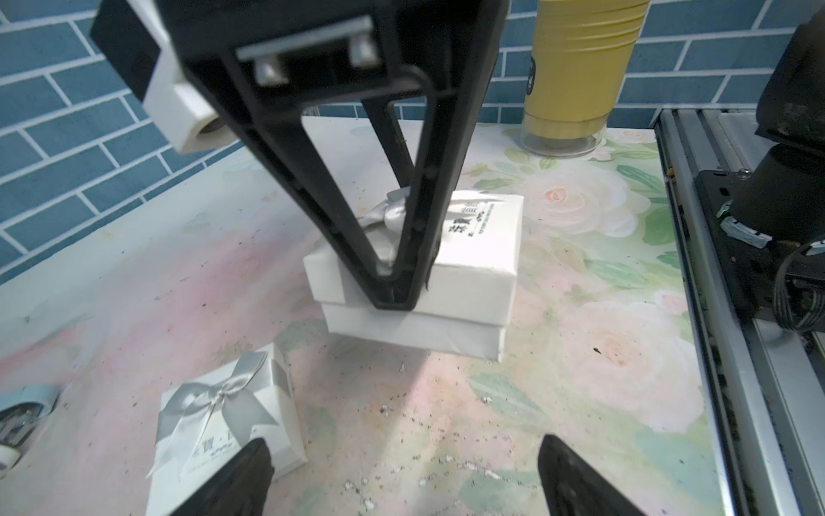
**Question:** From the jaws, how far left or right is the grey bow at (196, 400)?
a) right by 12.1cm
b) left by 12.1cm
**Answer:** b

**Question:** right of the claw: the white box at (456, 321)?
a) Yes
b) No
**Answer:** a

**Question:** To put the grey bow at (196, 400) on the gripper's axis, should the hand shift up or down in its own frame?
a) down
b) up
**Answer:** a

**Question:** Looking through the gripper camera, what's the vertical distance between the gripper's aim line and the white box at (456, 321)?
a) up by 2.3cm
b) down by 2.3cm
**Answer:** a

